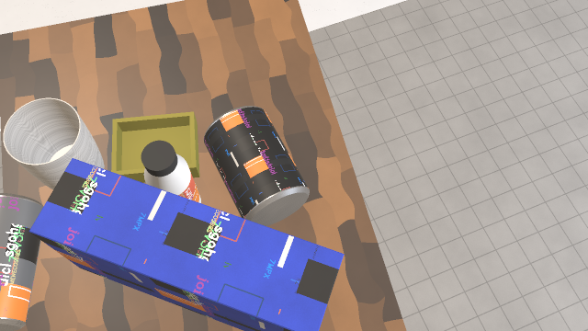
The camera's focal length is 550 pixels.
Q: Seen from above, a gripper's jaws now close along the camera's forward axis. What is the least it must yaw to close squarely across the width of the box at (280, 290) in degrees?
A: approx. 20°
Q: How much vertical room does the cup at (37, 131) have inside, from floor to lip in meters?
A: approx. 0.089 metres
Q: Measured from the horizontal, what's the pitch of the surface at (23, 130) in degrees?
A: approx. 89°
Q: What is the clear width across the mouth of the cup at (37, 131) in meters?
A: approx. 0.071 metres
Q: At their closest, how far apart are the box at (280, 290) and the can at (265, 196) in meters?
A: approx. 0.021 metres
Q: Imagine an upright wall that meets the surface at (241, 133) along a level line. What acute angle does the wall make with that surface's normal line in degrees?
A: approx. 5°
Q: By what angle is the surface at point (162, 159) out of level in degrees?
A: approx. 0°
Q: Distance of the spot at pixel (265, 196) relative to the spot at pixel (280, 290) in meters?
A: approx. 0.114 metres
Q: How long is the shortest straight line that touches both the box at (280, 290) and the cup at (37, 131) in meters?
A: approx. 0.028 metres
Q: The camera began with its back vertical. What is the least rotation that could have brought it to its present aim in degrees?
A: approx. 65°
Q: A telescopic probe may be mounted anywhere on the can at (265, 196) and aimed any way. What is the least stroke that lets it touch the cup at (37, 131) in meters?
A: approx. 0.112 metres
